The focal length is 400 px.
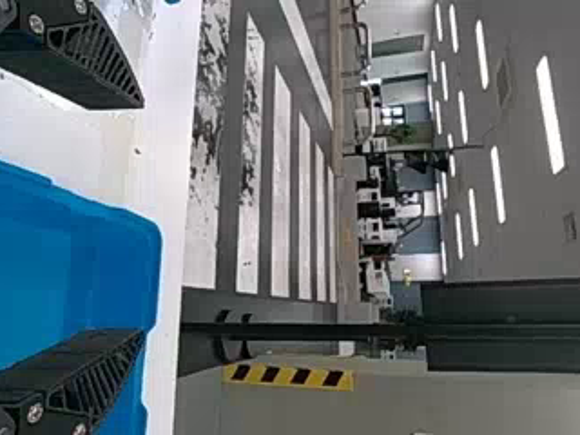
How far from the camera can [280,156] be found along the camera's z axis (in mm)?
3867

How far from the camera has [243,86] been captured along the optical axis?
3030 mm

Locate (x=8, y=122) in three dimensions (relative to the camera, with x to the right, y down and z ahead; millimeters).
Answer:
(-268, -90, 367)

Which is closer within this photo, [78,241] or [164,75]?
[78,241]

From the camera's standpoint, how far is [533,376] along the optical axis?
203.2cm

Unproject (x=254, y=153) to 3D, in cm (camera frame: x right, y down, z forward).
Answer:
(-28.6, -52.0, 318.0)

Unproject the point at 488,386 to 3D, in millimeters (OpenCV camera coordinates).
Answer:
(1009, 863, 1998)

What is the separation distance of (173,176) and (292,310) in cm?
349.6

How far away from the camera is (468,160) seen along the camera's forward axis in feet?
20.813

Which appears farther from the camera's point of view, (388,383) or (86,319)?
(388,383)

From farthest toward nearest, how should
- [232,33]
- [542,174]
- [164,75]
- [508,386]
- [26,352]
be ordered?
1. [542,174]
2. [232,33]
3. [508,386]
4. [164,75]
5. [26,352]

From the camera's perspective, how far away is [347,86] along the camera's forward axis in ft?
22.530

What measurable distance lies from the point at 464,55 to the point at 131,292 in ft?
23.637

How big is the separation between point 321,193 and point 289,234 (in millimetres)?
2008

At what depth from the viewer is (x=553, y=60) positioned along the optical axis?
3.861 meters

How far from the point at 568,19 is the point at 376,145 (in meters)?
3.680

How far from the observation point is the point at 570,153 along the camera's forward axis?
361.2 centimetres

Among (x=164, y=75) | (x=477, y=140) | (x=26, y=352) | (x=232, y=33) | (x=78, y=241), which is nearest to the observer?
(x=26, y=352)

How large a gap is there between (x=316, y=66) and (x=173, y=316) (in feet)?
19.476

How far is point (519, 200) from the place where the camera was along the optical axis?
4890 mm

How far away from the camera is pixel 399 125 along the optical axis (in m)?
7.017

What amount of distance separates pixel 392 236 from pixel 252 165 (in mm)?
4584

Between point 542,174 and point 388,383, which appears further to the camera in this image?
point 542,174
